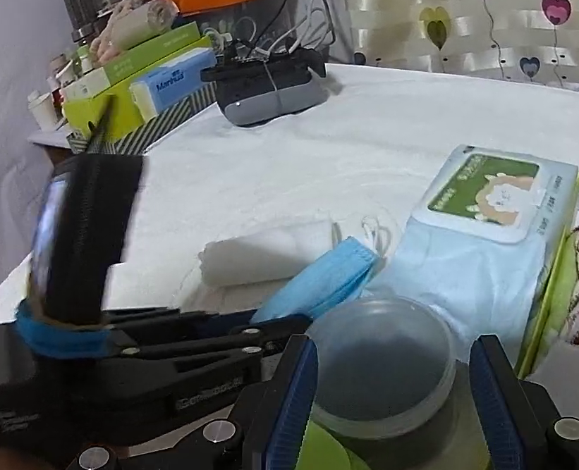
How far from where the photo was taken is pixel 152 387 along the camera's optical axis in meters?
0.141

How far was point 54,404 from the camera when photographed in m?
0.126

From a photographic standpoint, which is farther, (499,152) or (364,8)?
(364,8)

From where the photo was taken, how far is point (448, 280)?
7.71 inches

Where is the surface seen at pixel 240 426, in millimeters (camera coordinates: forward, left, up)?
(81, 11, -38)

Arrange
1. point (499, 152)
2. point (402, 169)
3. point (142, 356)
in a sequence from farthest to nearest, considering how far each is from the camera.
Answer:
1. point (402, 169)
2. point (499, 152)
3. point (142, 356)

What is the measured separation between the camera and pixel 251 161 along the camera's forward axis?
45.9 cm

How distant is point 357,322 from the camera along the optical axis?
0.192 meters

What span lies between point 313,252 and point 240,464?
23.0cm

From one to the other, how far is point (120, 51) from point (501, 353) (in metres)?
0.823

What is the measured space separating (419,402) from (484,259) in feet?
0.252

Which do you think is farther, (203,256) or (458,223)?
(203,256)

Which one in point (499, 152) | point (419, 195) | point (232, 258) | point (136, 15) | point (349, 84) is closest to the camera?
point (499, 152)

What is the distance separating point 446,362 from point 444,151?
0.875ft

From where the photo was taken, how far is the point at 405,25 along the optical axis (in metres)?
0.623

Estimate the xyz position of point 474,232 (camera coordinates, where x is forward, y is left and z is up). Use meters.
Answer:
(0.196, -0.089, 0.001)

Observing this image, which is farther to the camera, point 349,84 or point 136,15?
point 136,15

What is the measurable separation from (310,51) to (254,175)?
7.99 inches

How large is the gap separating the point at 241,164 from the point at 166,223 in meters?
0.105

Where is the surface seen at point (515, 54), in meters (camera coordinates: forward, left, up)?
(0.570, -0.339, 0.289)

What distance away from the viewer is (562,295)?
19.0 centimetres

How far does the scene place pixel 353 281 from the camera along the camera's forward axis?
0.251m

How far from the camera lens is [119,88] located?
0.621 metres
